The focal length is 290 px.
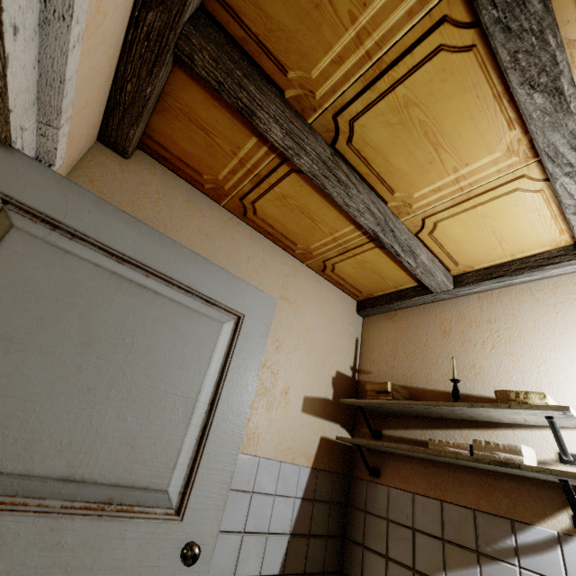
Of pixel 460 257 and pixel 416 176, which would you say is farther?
pixel 460 257

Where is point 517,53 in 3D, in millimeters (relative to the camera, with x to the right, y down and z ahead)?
(760, -778, 956)

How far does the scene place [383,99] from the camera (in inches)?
49.4

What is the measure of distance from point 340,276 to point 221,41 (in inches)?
70.4

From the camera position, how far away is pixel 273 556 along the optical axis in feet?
5.45

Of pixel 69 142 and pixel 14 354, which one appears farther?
pixel 69 142

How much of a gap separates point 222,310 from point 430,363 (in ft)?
5.58

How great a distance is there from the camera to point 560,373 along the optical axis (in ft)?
5.16

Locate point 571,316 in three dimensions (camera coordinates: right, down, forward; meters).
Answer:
(1.63, 0.16, 1.65)

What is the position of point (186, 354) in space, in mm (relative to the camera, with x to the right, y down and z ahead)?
(-353, 231, 1005)

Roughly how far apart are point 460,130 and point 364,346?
1850 millimetres

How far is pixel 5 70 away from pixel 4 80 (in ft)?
0.10

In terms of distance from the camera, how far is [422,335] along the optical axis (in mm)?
2279

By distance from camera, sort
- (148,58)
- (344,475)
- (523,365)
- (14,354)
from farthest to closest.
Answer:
(344,475) > (523,365) > (148,58) > (14,354)

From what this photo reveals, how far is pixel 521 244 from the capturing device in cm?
180

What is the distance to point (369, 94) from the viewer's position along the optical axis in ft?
4.11

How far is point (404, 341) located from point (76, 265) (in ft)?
7.39

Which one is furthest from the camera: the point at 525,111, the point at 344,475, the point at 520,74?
the point at 344,475

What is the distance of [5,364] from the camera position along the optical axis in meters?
0.71

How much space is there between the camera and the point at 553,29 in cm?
89

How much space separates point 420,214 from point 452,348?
1002mm

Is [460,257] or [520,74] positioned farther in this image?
[460,257]

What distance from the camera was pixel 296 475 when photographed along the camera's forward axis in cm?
190
